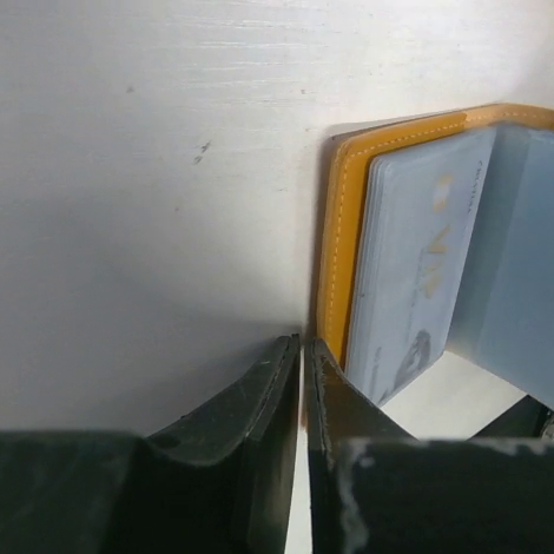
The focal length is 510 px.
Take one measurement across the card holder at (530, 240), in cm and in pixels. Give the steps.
Real size ≈ 9.6 cm
Edge pixels: (507, 380), (552, 111)
Size in pixels = √((552 - 507)² + (380 - 111)²) = 273 px
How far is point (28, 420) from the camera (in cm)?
10.7
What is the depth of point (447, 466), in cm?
3.3
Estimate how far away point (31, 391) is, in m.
0.104
